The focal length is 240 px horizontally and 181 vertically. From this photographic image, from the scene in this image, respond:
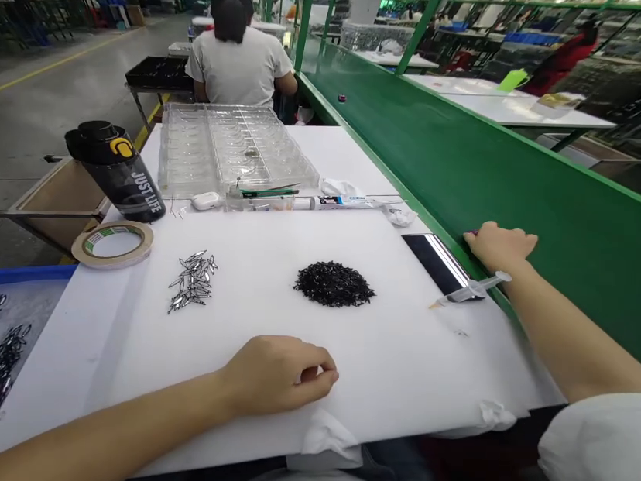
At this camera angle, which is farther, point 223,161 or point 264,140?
point 264,140

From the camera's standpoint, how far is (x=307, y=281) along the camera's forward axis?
1.140ft

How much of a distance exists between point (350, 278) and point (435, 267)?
0.500ft

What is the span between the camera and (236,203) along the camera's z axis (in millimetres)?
433

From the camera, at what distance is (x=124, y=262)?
31.2 centimetres

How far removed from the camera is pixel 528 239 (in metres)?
0.471

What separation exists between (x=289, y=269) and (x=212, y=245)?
5.11 inches

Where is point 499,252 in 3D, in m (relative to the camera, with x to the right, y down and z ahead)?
(0.271, 0.023, 0.445)

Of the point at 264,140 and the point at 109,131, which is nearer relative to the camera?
the point at 109,131

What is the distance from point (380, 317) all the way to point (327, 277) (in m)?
0.090

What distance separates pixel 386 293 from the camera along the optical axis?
369 millimetres

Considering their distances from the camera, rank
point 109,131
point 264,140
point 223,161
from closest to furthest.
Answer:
1. point 109,131
2. point 223,161
3. point 264,140

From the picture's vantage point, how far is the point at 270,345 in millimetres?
233

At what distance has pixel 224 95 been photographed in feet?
3.413

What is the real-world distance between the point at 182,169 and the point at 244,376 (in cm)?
49.1

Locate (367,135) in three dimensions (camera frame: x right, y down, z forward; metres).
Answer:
(0.149, -0.460, 0.827)

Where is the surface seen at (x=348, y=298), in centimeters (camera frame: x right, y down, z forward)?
(3.3, 10.1, 34.4)

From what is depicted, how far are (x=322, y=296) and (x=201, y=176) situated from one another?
40.9 centimetres

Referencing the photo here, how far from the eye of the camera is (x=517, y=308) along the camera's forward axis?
387 mm

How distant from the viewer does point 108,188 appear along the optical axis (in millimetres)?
306

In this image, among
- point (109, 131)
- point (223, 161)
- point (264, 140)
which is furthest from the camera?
point (264, 140)

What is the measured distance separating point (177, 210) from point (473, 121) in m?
1.146

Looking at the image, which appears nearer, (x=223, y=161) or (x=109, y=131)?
(x=109, y=131)
